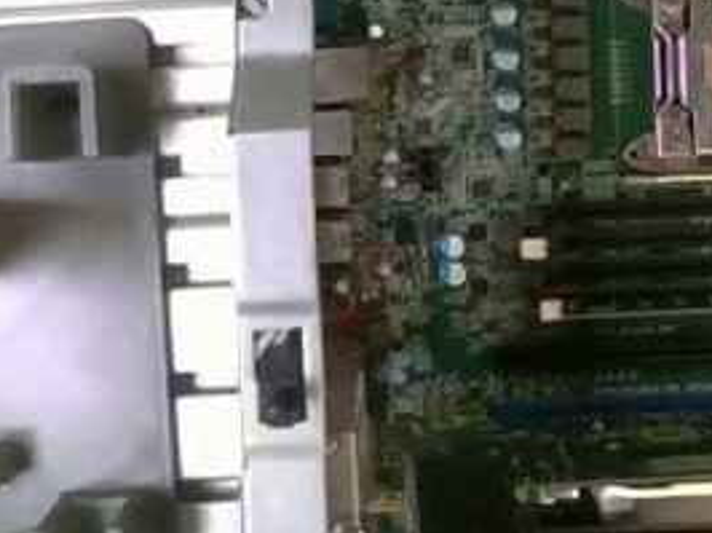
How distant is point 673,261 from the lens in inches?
14.06

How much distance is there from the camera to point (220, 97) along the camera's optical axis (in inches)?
14.92

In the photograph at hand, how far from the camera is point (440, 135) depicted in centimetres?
35.8

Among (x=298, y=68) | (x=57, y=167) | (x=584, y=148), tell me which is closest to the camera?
(x=298, y=68)

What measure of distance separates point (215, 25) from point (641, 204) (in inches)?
6.42

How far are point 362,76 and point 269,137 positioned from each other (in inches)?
4.99

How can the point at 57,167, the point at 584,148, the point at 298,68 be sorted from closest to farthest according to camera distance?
the point at 298,68
the point at 584,148
the point at 57,167

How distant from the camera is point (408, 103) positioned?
0.357m

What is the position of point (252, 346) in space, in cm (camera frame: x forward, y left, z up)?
(21.6, 2.1, -1.6)

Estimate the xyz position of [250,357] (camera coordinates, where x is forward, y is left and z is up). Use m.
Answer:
(0.216, 0.021, -0.018)

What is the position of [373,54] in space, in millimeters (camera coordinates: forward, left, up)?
(355, -6, 72)

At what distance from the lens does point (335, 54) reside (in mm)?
328

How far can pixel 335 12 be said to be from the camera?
0.354 metres

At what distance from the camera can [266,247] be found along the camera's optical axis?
0.212 m

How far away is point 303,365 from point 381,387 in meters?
0.156

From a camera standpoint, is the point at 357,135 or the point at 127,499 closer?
the point at 357,135

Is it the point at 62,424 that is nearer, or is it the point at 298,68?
the point at 298,68

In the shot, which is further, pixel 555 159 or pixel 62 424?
pixel 62 424

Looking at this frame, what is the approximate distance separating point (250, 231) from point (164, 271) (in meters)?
0.181

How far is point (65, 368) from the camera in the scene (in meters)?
0.385

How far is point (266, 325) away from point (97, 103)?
15.6cm

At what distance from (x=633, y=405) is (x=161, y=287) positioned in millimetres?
171

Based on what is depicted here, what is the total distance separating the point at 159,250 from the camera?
0.382m
